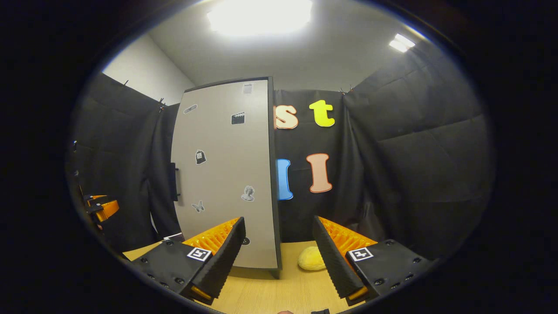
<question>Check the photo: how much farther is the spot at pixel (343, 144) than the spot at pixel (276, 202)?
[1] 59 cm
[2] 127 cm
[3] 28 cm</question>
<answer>[1]</answer>
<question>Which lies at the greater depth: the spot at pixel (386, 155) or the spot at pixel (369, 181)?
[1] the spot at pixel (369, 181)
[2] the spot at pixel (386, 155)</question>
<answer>[1]</answer>
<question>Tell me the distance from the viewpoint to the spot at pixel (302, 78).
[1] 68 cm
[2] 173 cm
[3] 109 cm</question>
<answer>[2]</answer>
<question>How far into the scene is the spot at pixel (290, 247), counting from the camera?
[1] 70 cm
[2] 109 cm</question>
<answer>[1]</answer>
